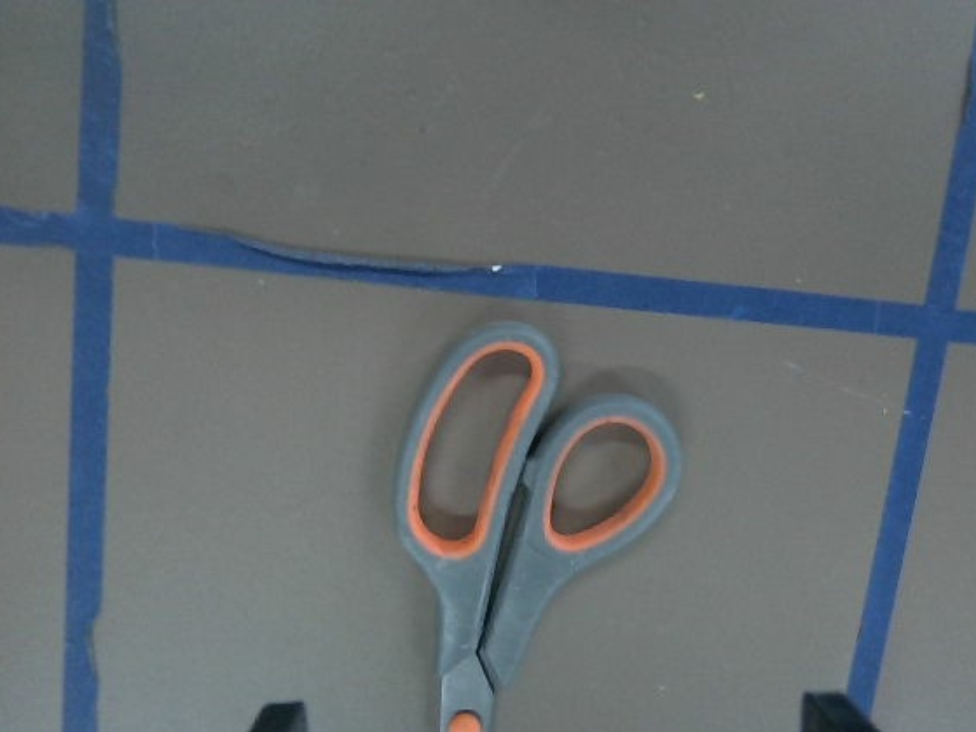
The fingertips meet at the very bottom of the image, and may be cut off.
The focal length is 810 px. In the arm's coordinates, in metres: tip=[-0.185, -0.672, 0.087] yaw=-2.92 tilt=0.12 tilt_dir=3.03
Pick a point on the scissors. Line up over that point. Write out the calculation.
Scissors: at (514, 542)
Where the gripper would land: (503, 587)
Offset right in the picture ≈ 0.004 m
Offset up in the picture ≈ 0.012 m
Picture right, in the arm's axes = (cos(yaw), sin(yaw)) = (cos(-2.92), sin(-2.92)) = (-0.976, -0.220)
Picture up, in the arm's axes = (-sin(yaw), cos(yaw)) = (0.220, -0.976)
Move = offset right × picture right + offset up × picture up = 0.004 × (-0.976, -0.220) + 0.012 × (0.220, -0.976) = (-0.001, -0.013) m
Target = tip + move = (-0.185, -0.672) + (-0.001, -0.013) = (-0.186, -0.685) m
Distance to move = √((-0.001)² + (-0.013)²) = 0.013 m
Lined up before moving (within 0.02 m)? 0.013 < 0.02, so yes
